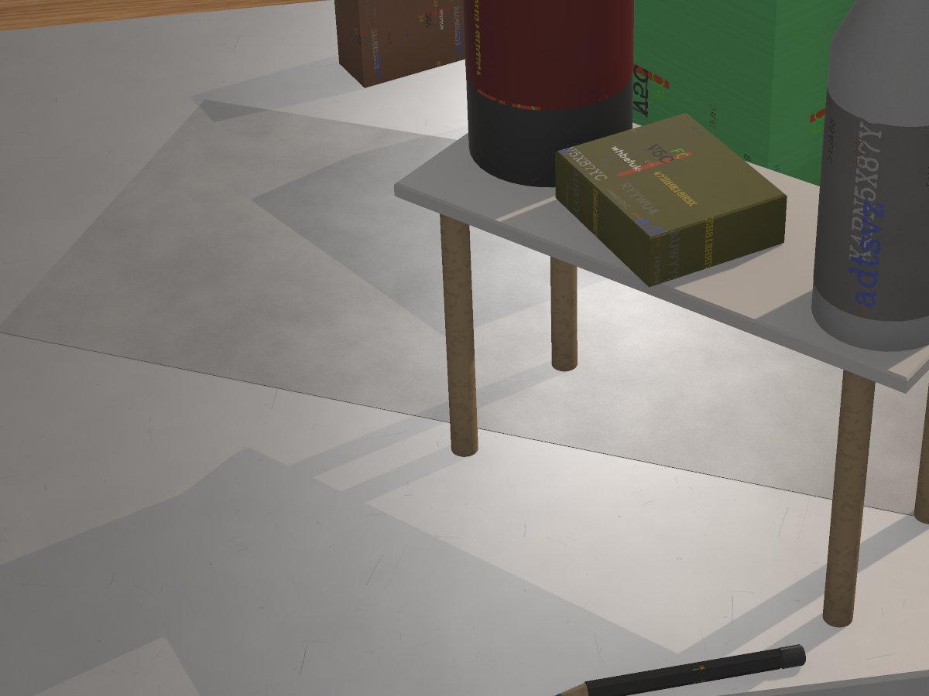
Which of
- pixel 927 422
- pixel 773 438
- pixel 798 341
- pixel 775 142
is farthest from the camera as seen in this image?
pixel 775 142

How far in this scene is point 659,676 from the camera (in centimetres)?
93.6

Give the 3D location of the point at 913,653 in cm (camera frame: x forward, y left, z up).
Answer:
(95.4, -19.5, -13.3)

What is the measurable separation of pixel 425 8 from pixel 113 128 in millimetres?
207

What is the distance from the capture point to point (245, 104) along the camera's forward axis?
1.36m

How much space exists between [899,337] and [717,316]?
7.8cm

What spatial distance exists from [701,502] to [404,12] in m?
0.45

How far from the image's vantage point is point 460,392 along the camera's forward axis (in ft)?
3.44

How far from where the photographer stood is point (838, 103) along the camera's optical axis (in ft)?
2.73

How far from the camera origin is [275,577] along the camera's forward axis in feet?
3.31

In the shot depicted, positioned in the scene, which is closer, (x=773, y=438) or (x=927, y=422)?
(x=927, y=422)

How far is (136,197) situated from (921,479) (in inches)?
19.88

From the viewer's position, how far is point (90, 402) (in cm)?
112.0

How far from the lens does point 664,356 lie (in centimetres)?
113.5

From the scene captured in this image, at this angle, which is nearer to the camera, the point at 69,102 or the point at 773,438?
the point at 773,438

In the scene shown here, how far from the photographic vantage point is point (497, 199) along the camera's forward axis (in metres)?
0.98

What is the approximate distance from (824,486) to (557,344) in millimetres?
159

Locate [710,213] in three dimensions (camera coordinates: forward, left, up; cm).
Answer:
(92.0, -10.3, 5.7)

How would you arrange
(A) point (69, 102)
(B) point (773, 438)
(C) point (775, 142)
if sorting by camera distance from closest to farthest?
(B) point (773, 438) < (C) point (775, 142) < (A) point (69, 102)

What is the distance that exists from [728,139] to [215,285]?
298 mm

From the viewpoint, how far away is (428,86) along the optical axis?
1.37 meters

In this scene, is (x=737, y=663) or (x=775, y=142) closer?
(x=737, y=663)

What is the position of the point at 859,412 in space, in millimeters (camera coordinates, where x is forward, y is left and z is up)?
(897, -162, -26)
